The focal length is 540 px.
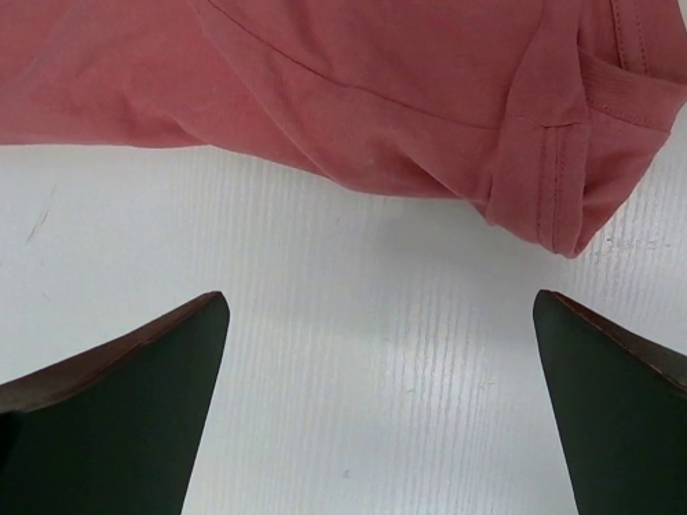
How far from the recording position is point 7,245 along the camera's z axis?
0.333 meters

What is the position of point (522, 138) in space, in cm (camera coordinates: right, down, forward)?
(7.4, -4.9, 21.6)

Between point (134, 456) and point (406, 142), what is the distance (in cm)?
16.7

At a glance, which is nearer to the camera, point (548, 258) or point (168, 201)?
point (548, 258)

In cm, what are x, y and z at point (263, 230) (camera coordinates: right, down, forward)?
(-4.1, -1.4, 28.3)

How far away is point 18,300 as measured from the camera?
33.7cm

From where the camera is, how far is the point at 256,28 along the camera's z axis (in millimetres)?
238

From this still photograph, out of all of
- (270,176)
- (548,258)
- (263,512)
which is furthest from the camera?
(263,512)

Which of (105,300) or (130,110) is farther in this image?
(105,300)

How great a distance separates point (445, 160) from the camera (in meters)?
0.227

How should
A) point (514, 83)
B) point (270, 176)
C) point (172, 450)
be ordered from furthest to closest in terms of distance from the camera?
1. point (270, 176)
2. point (514, 83)
3. point (172, 450)

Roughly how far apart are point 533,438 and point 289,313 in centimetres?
13.8

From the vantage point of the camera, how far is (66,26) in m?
0.273

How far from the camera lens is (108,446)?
0.092 meters

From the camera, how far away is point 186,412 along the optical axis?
12.6 centimetres

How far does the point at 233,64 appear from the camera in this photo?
0.787 ft

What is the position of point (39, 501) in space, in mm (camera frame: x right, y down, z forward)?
(-40, 32, 75)

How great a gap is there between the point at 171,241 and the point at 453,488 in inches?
7.83

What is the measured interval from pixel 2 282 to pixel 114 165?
0.362ft

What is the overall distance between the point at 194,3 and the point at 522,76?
0.485 feet

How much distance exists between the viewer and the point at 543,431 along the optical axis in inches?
10.12

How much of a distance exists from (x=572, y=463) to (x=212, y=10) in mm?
226
